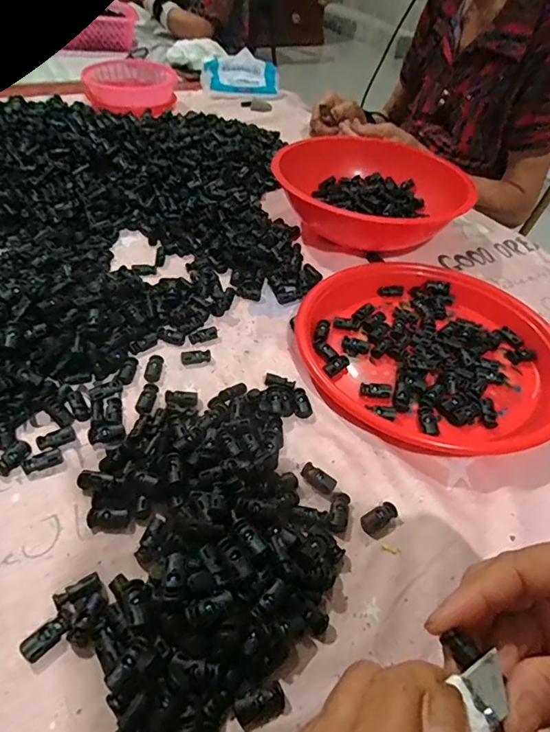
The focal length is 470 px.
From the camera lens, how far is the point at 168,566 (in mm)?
277

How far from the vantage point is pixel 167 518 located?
1.054 feet

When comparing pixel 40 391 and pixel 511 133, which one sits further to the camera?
pixel 511 133

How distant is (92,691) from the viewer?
260mm

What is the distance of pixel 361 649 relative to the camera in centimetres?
28.2

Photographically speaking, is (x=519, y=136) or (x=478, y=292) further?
(x=519, y=136)

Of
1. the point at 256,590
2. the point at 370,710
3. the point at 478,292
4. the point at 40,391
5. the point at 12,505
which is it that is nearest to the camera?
the point at 370,710

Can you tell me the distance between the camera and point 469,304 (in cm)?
52.9

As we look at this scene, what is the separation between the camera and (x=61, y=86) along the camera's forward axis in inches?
38.18

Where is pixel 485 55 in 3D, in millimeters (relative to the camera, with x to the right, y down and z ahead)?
(347, -512, 777)

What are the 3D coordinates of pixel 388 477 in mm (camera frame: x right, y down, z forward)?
(87, 86, 363)

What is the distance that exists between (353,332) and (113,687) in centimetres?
34.5

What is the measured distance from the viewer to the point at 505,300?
1.662 ft

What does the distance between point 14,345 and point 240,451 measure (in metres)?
0.208

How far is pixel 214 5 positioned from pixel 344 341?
1226 mm

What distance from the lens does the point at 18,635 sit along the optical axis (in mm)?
277

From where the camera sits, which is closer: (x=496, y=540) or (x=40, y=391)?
(x=496, y=540)

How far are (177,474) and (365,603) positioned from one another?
15.1 cm

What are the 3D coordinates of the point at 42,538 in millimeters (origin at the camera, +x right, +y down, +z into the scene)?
(-156, 115, 315)

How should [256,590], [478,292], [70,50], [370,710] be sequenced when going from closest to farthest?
1. [370,710]
2. [256,590]
3. [478,292]
4. [70,50]

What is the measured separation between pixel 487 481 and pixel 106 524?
0.942 feet

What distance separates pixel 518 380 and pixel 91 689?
1.367 feet

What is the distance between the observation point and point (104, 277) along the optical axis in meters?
0.487
